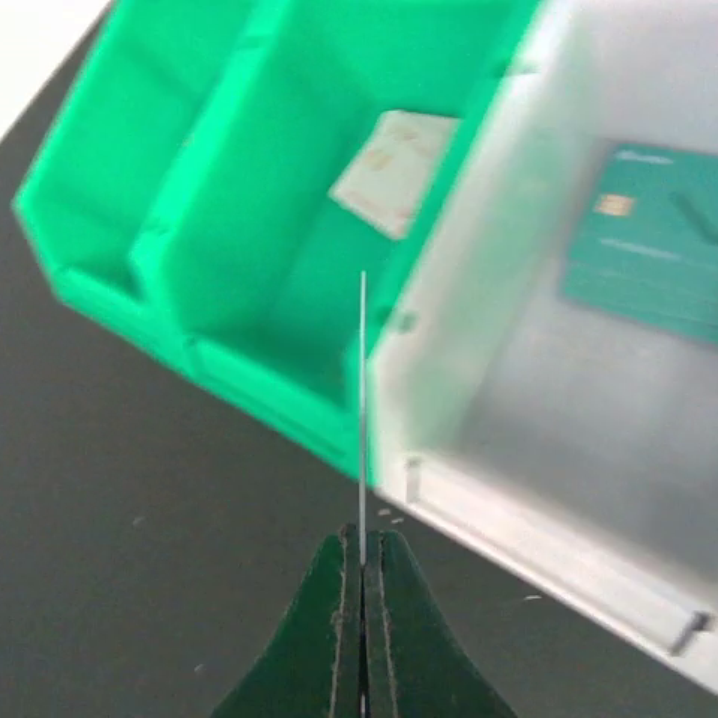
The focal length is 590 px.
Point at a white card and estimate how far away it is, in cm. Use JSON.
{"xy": [385, 183], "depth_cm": 28.7}
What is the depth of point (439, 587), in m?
0.230
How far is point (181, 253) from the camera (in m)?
0.244
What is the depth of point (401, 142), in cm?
28.8
